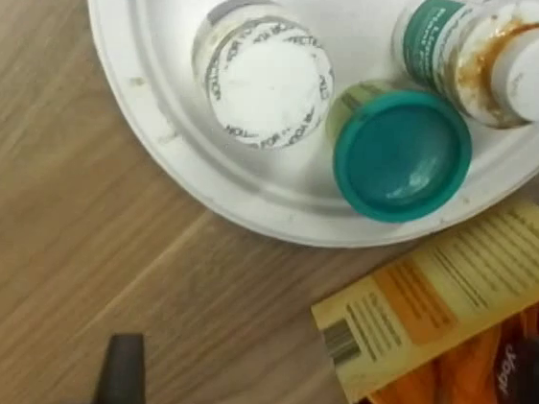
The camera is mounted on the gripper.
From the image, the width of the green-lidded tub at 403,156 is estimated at 51 mm.
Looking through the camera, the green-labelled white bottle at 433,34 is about 251 mm away.
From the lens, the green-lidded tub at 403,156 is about 265 mm away.
